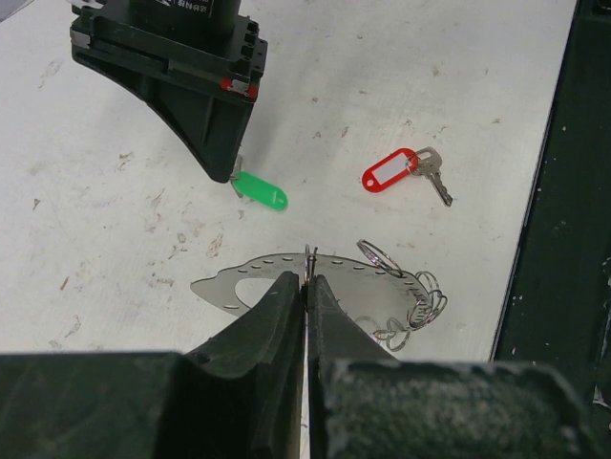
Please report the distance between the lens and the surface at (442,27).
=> 37.3 cm
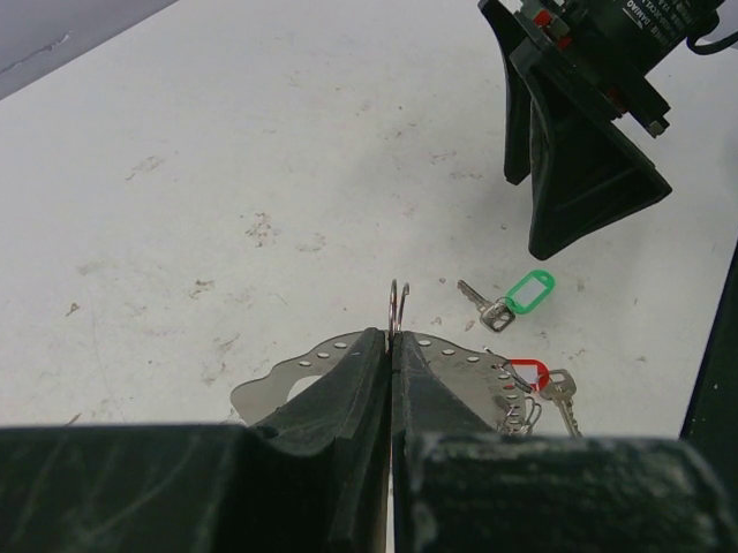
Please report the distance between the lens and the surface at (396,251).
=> 41.0 cm
